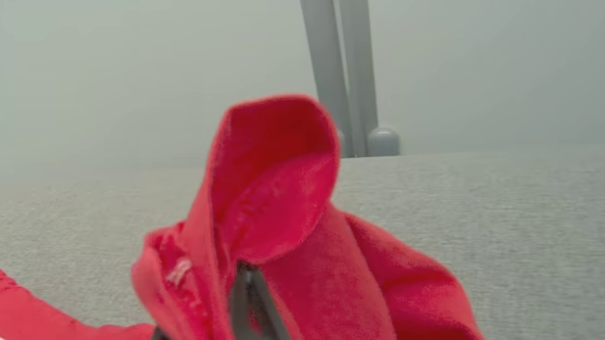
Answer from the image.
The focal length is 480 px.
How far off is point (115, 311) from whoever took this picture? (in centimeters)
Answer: ~27.7 centimeters
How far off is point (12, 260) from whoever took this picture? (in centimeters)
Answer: ~35.0 centimeters
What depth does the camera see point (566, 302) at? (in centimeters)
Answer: ~24.0 centimeters
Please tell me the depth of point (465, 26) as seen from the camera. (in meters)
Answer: ~0.600 meters
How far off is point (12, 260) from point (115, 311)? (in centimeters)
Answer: ~13.9 centimeters
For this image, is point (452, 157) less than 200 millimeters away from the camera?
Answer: Nope
